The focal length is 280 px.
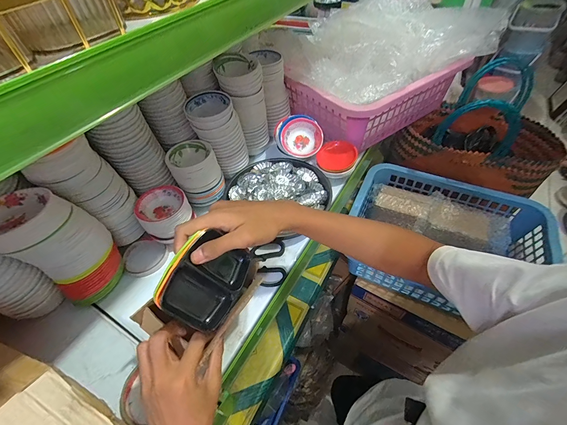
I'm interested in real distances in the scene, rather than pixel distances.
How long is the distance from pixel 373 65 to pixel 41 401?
0.754 m

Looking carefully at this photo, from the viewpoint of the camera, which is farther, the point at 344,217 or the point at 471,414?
the point at 344,217

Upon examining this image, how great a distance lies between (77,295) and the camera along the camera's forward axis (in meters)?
0.454

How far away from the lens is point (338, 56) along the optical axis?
0.605m

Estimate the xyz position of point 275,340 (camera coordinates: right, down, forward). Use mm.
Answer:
(-16, 249, 538)

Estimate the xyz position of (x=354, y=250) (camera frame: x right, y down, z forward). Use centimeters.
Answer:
(10.1, 5.4, 39.1)

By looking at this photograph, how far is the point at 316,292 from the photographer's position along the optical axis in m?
0.606

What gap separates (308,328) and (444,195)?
0.513 metres

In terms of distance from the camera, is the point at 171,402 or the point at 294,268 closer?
the point at 171,402

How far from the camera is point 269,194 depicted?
558 millimetres

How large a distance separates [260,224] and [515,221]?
0.646 m

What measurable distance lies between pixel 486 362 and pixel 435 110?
709mm

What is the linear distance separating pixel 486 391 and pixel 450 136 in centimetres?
71.1

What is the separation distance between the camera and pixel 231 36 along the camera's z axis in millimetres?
309

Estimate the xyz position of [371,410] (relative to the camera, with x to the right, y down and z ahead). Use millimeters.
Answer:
(156, 350, 488)

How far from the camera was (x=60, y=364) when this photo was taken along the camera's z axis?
409 millimetres

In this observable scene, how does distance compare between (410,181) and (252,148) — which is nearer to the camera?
(252,148)

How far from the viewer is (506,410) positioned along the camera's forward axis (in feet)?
0.758

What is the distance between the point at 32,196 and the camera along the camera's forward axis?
0.365 m

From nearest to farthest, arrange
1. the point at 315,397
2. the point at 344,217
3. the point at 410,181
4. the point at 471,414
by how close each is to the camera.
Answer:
1. the point at 471,414
2. the point at 344,217
3. the point at 410,181
4. the point at 315,397

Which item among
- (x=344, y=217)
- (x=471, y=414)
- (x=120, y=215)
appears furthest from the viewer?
(x=120, y=215)

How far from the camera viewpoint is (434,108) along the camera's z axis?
0.769 meters

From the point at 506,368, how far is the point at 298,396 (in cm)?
93.4
